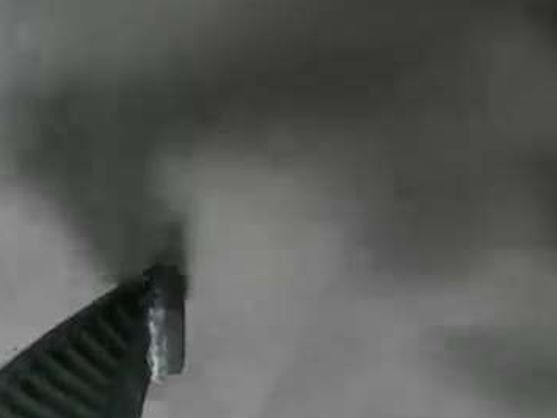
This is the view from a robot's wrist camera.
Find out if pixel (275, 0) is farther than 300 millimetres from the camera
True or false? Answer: false
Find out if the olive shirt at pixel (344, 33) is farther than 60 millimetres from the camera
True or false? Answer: true
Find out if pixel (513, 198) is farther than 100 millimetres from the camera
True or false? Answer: true
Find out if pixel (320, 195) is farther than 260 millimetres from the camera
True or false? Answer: false
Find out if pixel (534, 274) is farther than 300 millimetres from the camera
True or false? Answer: false
